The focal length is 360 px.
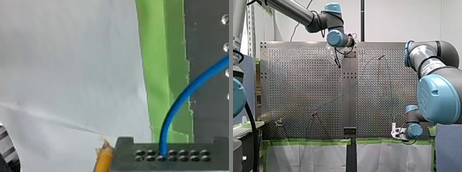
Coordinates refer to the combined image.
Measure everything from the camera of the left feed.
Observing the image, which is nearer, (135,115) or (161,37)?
(161,37)

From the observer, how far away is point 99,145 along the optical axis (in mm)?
399

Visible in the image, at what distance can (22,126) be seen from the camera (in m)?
0.496

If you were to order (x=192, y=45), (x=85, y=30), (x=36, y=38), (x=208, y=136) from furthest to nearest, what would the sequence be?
(x=36, y=38)
(x=85, y=30)
(x=208, y=136)
(x=192, y=45)

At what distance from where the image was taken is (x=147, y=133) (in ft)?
1.110

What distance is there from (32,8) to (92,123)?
0.127m

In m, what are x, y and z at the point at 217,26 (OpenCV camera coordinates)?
(0.072, -0.041, 0.247)

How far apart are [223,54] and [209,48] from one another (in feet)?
0.038

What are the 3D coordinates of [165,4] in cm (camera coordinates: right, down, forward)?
(3.7, -5.9, 26.3)

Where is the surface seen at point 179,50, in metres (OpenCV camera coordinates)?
(0.050, -0.027, 0.274)

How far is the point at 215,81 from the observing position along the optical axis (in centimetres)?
26.8

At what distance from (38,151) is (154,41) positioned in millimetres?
281

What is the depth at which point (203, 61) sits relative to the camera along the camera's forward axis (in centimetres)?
26.6

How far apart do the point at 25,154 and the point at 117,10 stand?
313 millimetres

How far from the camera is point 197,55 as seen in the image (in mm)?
267

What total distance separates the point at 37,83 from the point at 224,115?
0.223 meters

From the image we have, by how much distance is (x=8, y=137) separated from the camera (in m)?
0.571

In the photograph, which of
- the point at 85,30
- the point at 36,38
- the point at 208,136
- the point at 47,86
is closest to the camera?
the point at 208,136

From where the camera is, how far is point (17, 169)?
1.917 ft

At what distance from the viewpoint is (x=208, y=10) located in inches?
9.66

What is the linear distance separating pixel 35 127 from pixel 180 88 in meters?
0.246

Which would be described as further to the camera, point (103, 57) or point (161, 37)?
point (103, 57)

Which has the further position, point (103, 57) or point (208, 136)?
point (103, 57)
